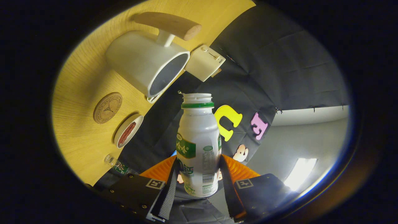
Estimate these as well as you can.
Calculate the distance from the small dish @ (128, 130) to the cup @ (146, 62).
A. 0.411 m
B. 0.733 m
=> A
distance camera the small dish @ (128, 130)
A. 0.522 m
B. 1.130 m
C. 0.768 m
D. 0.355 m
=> D
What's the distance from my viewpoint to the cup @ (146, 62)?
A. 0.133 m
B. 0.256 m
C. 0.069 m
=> C
